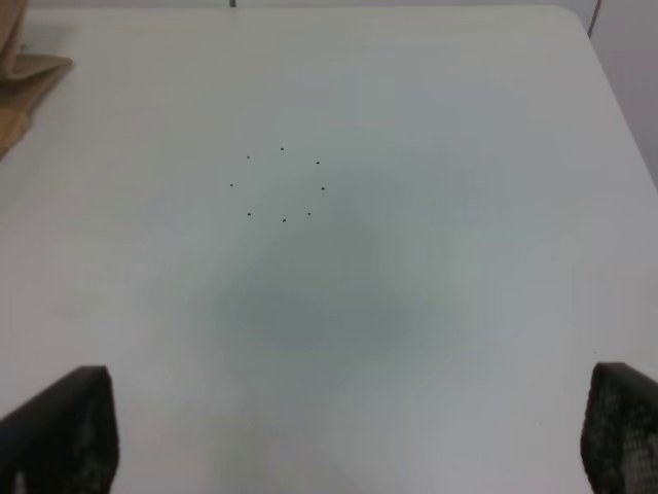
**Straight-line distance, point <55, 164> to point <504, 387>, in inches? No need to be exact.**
16 in

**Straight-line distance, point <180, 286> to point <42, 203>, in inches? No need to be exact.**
6 in

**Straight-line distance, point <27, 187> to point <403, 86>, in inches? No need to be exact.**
14 in

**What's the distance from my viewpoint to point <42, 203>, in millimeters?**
508 mm

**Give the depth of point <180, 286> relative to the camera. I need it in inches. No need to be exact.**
18 in

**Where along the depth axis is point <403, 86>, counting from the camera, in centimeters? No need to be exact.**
62 cm

